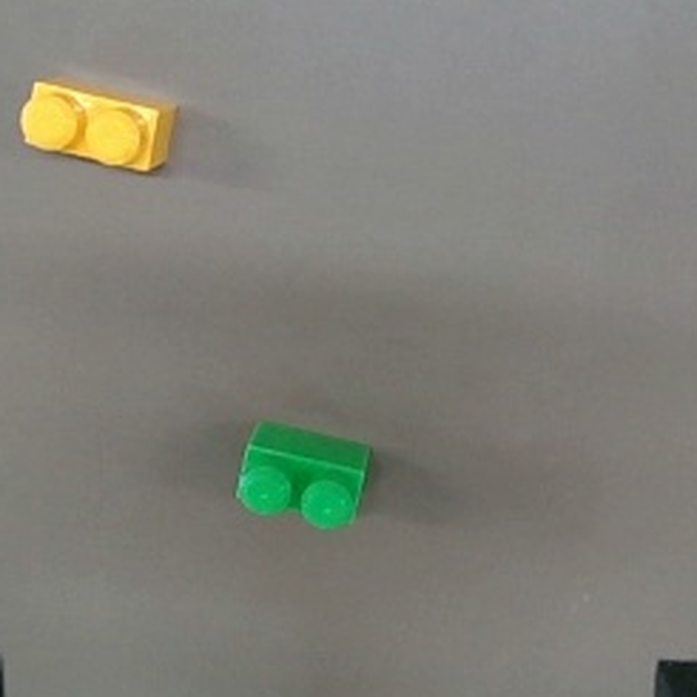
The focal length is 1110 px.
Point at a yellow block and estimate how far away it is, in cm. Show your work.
Position in the image: (98, 126)
Edge pixels: (20, 112), (171, 142)
Size in the image = sqrt((171 - 20)^2 + (142 - 112)^2) = 154 px
Real size ≈ 7.2 cm
Depth = focal length * real size / size in the image = 1110 * 7.2 / 154 = 51.9 cm
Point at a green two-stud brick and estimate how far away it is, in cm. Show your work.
Position in the image: (305, 476)
Edge pixels: (244, 462), (362, 491)
Size in the image = sqrt((362 - 244)^2 + (491 - 462)^2) = 122 px
Real size ≈ 6.3 cm
Depth = focal length * real size / size in the image = 1110 * 6.3 / 122 = 57.3 cm
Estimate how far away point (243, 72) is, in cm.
56.3
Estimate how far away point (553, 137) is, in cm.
56.5
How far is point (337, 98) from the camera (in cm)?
56.4
